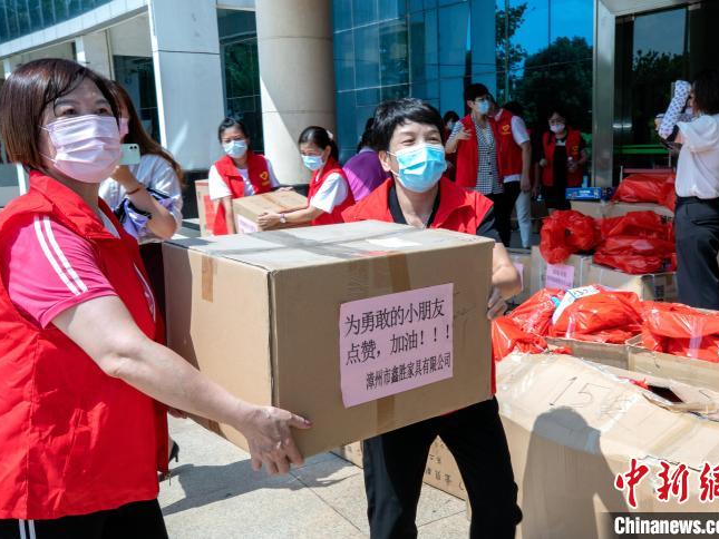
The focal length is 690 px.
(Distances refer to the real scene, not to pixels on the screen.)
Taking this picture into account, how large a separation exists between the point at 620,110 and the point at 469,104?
3109 mm

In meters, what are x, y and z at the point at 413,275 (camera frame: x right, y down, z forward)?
(0.12, 0.01, 1.60)

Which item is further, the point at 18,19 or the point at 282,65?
the point at 18,19

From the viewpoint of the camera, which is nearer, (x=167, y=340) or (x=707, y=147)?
(x=167, y=340)

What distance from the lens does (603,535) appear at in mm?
2123

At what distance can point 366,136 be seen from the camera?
496 centimetres

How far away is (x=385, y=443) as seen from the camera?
2.04 metres

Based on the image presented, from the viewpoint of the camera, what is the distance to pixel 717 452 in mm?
1977

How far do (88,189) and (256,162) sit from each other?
3748 mm

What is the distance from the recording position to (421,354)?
65.3 inches

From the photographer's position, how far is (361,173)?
470 cm

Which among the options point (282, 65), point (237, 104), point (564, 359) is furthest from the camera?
point (237, 104)

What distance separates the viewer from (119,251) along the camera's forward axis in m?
1.58

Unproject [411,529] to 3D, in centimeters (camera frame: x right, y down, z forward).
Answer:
(16, 78, 207)

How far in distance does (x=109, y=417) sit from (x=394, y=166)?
128 cm

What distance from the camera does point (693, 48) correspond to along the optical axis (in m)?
8.84

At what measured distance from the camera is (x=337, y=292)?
1476 millimetres

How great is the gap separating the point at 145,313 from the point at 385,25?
1533 cm

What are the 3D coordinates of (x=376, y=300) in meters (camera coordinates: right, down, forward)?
(0.04, 0.07, 1.54)

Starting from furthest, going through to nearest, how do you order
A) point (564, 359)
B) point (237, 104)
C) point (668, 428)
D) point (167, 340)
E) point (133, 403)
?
1. point (237, 104)
2. point (564, 359)
3. point (668, 428)
4. point (167, 340)
5. point (133, 403)

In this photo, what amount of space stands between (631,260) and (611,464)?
9.04ft

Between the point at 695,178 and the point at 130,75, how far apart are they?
795 inches

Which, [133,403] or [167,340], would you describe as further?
[167,340]
